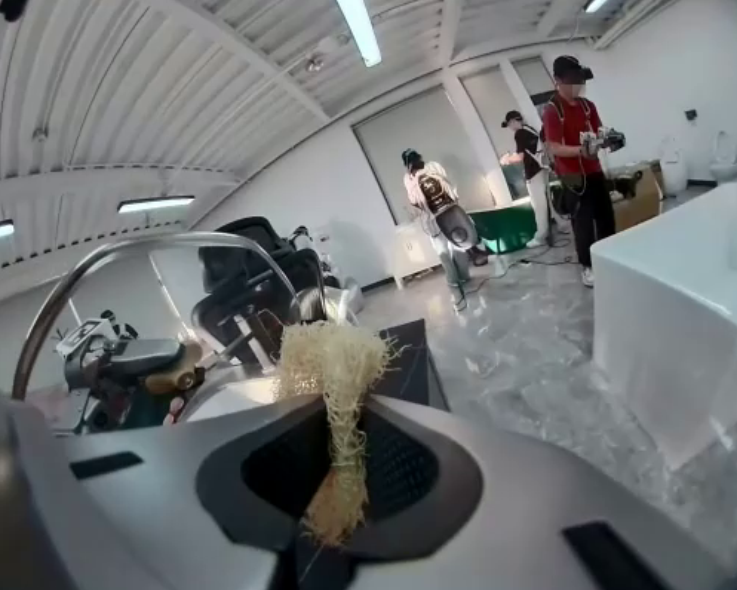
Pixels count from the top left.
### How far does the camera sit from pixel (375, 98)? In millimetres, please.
Pixel (375, 98) sits about 2738 millimetres away.

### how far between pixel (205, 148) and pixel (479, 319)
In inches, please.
150.3 inches or so.

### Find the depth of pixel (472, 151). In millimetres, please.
I'd say 2888 millimetres.

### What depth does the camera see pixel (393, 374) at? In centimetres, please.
35.1 centimetres.

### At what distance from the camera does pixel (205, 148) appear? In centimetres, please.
Close to 223.7 centimetres.

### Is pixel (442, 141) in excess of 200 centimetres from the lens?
Yes.

